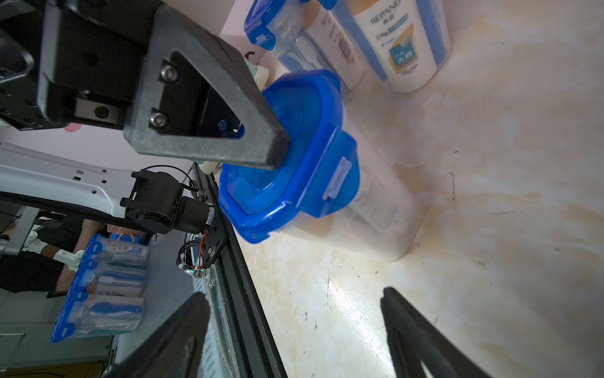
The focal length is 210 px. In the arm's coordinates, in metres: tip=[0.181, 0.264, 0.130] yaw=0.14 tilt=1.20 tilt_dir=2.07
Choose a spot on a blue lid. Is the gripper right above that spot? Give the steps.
Blue lid: pixel (313, 185)
Where the gripper would land: (397, 319)
Error right in the image ≈ 0.029 m, after correcting for the viewing angle (in raw pixels, the point is left of the landing spot)
Error up in the image ≈ 0.034 m
Image right, in the arm's axes = (cos(yaw), sin(yaw)) = (cos(0.14), sin(0.14)) = (0.990, 0.140)
Image up, in the arm's axes = (-sin(yaw), cos(yaw)) = (-0.140, 0.990)
Move = error right × image right + error up × image up = 0.029 × (0.990, 0.140) + 0.034 × (-0.140, 0.990) = (0.024, 0.038) m
New position = tip + move = (0.181, 0.264) + (0.024, 0.038) = (0.205, 0.302) m
Length of the move = √(0.024² + 0.038²) = 0.045 m
Lined up (within 0.02 m)? 0.045 ≥ 0.02, so no
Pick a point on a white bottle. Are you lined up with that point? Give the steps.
White bottle: pixel (388, 20)
Where the gripper would land: (397, 319)
Error right in the image ≈ 0.079 m, after correcting for the viewing angle (in raw pixels, the point is left of the landing spot)
Error up in the image ≈ 0.185 m
Image right, in the arm's axes = (cos(yaw), sin(yaw)) = (cos(0.14), sin(0.14)) = (0.990, 0.140)
Image up, in the arm's axes = (-sin(yaw), cos(yaw)) = (-0.140, 0.990)
Move = error right × image right + error up × image up = 0.079 × (0.990, 0.140) + 0.185 × (-0.140, 0.990) = (0.052, 0.194) m
New position = tip + move = (0.181, 0.264) + (0.052, 0.194) = (0.233, 0.458) m
Length of the move = √(0.052² + 0.194²) = 0.201 m
Lined up (within 0.02 m)? 0.201 ≥ 0.02, so no
